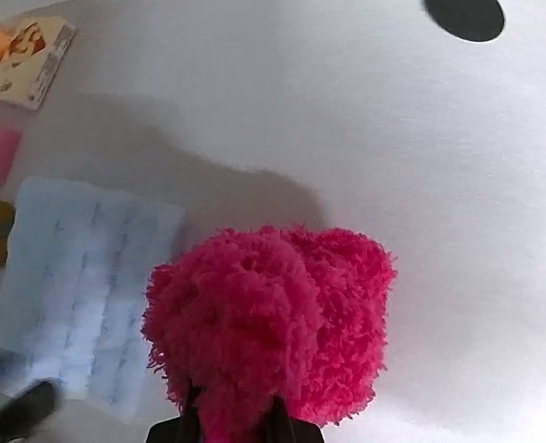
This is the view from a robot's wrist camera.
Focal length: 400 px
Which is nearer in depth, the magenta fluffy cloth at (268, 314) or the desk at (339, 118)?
The nearer one is the magenta fluffy cloth.
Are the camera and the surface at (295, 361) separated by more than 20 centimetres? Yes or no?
no
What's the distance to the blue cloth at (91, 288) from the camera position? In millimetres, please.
Around 232 millimetres.
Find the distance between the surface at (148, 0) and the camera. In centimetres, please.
Depth: 25.5 centimetres.
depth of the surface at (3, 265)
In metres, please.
The depth is 0.248 metres.
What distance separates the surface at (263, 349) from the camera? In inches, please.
It's roughly 3.9 inches from the lens.
